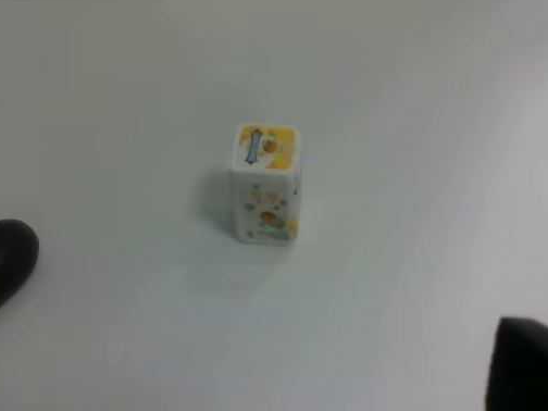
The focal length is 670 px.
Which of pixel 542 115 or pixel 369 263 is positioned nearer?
pixel 369 263

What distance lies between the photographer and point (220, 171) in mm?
481

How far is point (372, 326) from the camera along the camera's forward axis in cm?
40.6

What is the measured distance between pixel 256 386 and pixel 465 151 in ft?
0.757

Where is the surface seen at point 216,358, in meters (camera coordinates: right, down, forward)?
(-0.034, 0.091, 0.395)

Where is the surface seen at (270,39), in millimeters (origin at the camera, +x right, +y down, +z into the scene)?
(-3, -138, 563)

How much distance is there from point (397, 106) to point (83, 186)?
0.792ft

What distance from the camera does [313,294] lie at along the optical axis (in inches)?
16.53

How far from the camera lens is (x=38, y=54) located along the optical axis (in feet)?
1.827

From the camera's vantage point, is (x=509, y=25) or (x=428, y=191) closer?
(x=428, y=191)

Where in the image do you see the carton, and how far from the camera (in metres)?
(266,183), 0.384 metres

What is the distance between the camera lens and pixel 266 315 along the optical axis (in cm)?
41.1

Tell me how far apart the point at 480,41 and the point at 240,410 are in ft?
1.178

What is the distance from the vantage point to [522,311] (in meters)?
0.411

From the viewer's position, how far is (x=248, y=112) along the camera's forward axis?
515 millimetres

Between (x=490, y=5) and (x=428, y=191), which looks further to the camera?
(x=490, y=5)

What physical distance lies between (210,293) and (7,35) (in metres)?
0.312

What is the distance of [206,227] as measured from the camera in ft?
1.481
